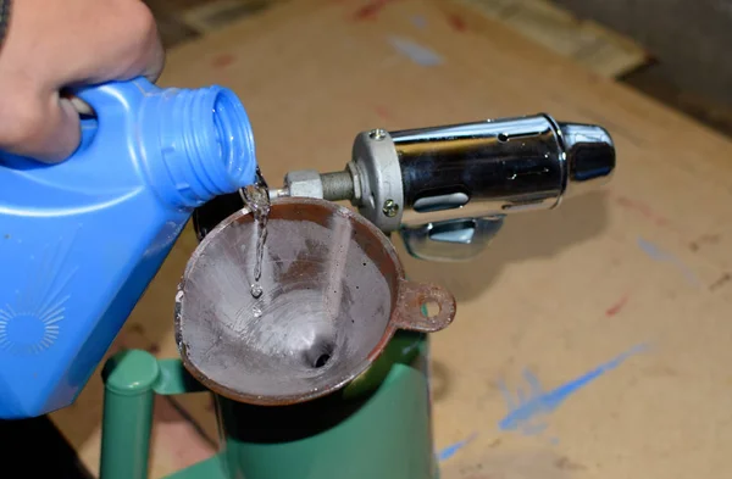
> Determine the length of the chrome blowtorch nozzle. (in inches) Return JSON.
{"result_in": 6}
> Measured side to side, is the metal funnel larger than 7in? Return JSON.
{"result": false}
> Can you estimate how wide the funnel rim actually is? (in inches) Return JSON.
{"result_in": 4}
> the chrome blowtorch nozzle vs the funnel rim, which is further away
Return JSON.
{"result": "chrome blowtorch nozzle"}
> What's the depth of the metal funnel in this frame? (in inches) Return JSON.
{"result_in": 24}
